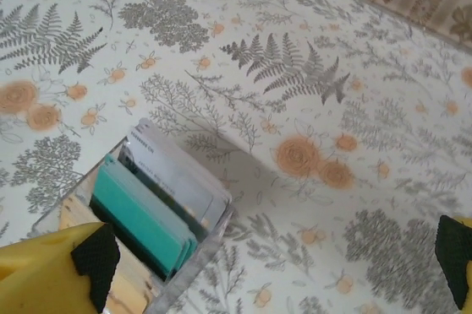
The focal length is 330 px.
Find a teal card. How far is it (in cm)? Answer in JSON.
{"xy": [139, 217], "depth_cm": 22.8}
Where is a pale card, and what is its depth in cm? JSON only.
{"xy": [173, 174], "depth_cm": 23.8}
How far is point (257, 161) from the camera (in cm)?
32.4
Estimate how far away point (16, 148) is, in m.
0.302
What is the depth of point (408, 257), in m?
0.292
